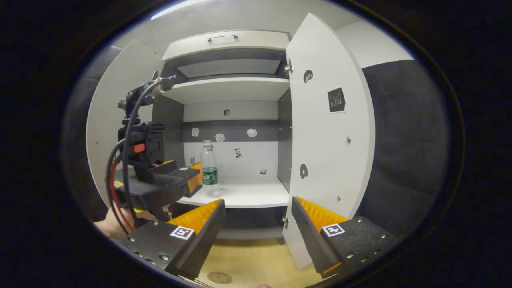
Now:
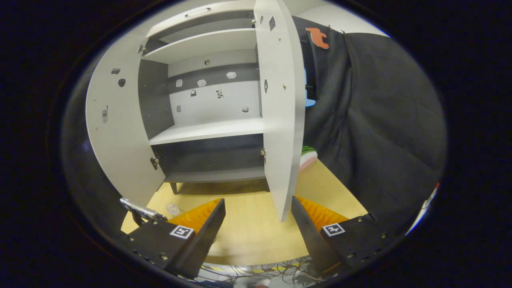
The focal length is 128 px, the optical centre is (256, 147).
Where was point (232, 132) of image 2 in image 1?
[256, 206]
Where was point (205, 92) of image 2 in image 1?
[222, 149]
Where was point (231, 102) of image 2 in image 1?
[249, 163]
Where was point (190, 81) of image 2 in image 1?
[207, 132]
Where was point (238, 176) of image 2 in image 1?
[253, 238]
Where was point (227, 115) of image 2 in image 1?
[244, 176]
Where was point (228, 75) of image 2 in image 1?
[248, 132]
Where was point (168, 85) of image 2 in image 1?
[183, 131]
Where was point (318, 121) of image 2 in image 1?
hidden
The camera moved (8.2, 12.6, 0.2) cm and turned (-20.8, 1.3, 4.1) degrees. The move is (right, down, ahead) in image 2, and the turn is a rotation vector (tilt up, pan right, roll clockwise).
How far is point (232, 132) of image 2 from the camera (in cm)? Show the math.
Same point in image 1: (256, 206)
Lens distortion: too large to triangulate
Depth by eye: about 41.9 cm
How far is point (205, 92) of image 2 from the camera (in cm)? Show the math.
Same point in image 1: (222, 149)
Lens distortion: too large to triangulate
Depth by eye: about 57.4 cm
